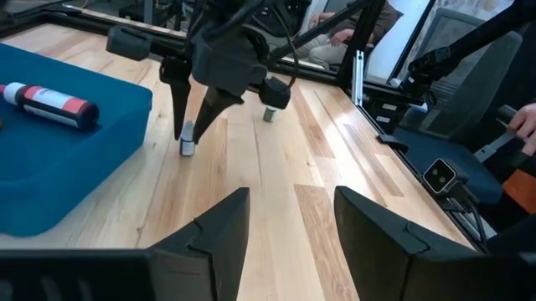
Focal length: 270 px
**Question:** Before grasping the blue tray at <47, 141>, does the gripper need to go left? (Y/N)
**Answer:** Y

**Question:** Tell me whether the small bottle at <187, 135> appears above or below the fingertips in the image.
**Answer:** above

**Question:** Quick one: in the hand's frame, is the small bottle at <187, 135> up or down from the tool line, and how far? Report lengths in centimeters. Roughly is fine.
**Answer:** down by 4 centimeters

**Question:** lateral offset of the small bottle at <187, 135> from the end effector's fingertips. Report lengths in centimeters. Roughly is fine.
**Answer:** left by 11 centimeters

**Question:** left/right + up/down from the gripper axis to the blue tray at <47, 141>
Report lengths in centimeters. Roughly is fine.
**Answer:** left by 26 centimeters, down by 4 centimeters

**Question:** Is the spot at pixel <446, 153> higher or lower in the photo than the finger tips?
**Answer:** higher

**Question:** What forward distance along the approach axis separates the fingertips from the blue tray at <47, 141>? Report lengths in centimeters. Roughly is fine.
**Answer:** about 19 centimeters

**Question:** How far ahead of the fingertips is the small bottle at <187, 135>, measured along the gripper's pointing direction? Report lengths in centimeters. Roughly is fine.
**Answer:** about 23 centimeters

